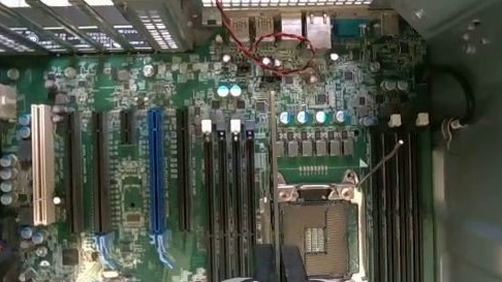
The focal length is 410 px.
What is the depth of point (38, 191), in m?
0.29
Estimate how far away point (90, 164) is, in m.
0.31
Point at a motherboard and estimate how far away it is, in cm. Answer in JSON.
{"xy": [137, 186], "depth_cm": 30.7}
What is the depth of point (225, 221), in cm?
30.5
